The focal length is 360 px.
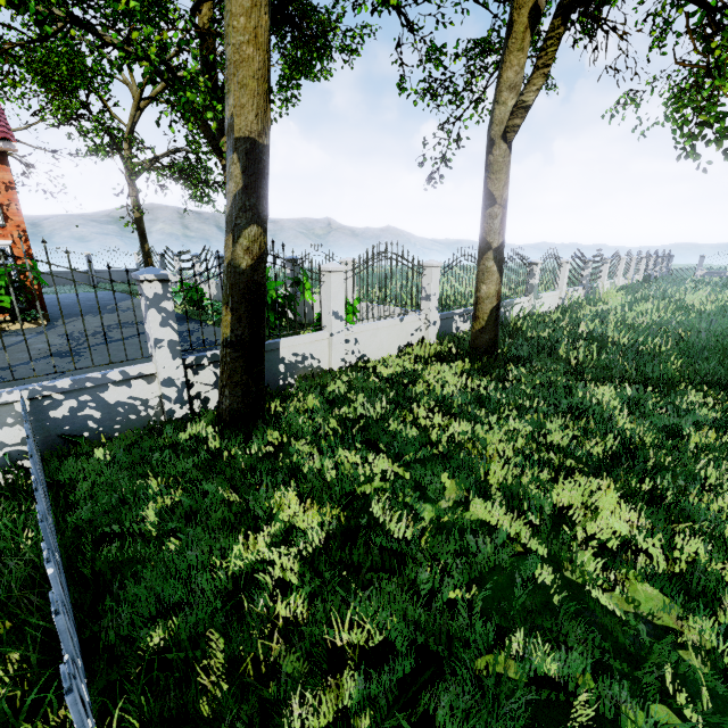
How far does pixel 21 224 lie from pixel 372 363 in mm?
15085

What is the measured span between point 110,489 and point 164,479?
0.49 m

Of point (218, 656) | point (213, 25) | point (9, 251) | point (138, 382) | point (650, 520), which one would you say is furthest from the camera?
point (9, 251)

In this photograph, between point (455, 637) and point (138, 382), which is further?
point (138, 382)

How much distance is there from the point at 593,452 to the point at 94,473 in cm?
612

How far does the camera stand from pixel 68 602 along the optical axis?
8.18 feet

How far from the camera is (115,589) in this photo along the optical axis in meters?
2.73

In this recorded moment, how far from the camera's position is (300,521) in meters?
3.57

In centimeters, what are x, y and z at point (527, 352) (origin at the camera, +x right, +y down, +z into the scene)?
(389, -28, 866)

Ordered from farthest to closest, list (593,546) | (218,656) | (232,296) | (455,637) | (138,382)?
(138,382)
(232,296)
(593,546)
(455,637)
(218,656)

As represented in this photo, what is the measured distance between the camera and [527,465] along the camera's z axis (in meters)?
4.22

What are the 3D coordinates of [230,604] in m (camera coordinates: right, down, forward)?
(-0.96, 1.73, 2.62)

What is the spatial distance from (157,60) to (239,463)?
847 cm

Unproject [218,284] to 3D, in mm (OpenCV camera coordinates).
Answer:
(-7608, -4147, 19094)

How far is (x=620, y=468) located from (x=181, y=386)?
19.8 ft

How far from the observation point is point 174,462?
4.34 metres

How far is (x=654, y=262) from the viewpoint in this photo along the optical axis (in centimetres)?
2975

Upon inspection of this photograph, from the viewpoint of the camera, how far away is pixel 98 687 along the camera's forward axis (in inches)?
87.4

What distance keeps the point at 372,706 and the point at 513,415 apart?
4.32 metres

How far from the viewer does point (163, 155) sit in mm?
20656

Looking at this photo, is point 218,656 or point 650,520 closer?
point 218,656

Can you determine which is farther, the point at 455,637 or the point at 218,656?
the point at 455,637

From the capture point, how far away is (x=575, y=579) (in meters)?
3.26
